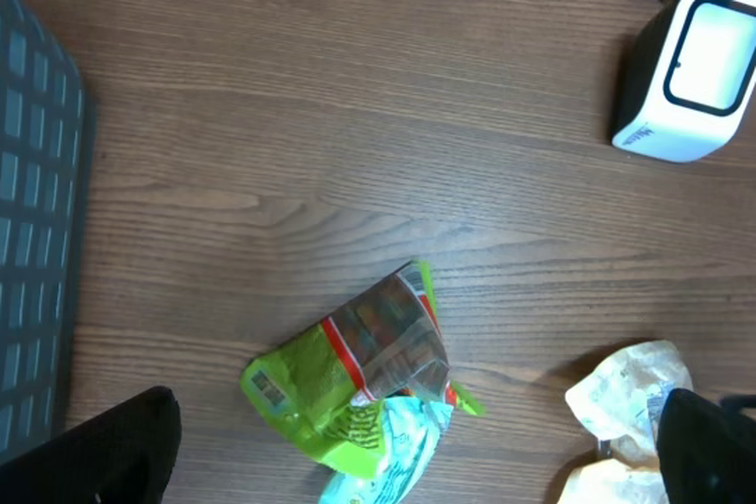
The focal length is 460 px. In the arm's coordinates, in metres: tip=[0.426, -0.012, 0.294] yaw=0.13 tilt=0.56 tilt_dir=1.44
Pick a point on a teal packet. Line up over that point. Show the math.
Teal packet: pixel (415, 417)
Spot straight below the gripper: (356, 324)
Offset right in the image ≈ 0.045 m
Offset up in the image ≈ -0.068 m
Image right, in the arm's axes = (cos(yaw), sin(yaw)) = (cos(0.13), sin(0.13)) = (0.992, 0.130)
Image up, in the arm's axes = (-sin(yaw), cos(yaw)) = (-0.130, 0.992)
Move = offset right · image right + offset up · image up = 0.045 · (0.992, 0.130) + (-0.068) · (-0.130, 0.992) = (0.053, -0.062) m
Target = tip + move = (0.426, -0.012) + (0.053, -0.062) = (0.479, -0.074) m
Length of the move = √(0.053² + (-0.062)²) = 0.082 m
Lined up already (within 0.02 m)? 0.082 ≥ 0.02, so no
